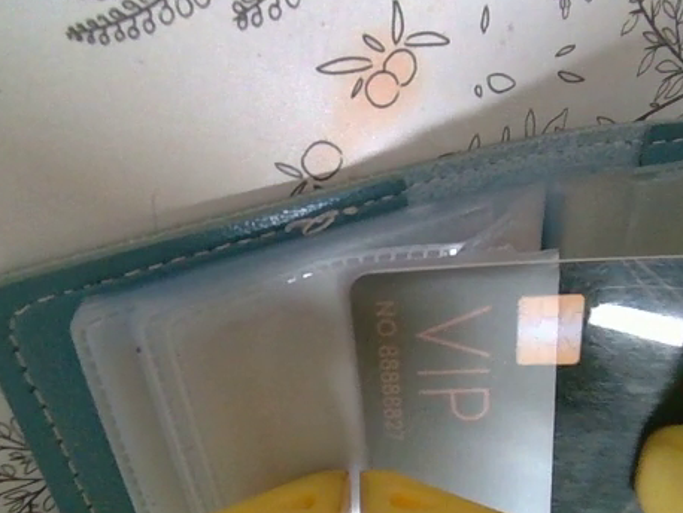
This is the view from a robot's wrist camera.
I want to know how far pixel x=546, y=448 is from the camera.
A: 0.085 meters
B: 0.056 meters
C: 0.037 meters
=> A: 0.085 meters
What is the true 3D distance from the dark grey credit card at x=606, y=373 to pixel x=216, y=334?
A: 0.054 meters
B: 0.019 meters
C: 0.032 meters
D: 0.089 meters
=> A: 0.054 meters
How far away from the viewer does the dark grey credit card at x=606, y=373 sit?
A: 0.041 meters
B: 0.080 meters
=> B: 0.080 meters
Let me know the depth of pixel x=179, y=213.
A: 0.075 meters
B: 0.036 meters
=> A: 0.075 meters
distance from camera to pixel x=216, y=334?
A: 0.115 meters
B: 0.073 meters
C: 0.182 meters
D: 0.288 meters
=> B: 0.073 meters
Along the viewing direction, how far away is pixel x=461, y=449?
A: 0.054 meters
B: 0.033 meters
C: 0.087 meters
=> C: 0.087 meters
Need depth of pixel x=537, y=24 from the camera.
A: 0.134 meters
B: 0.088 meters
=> B: 0.088 meters
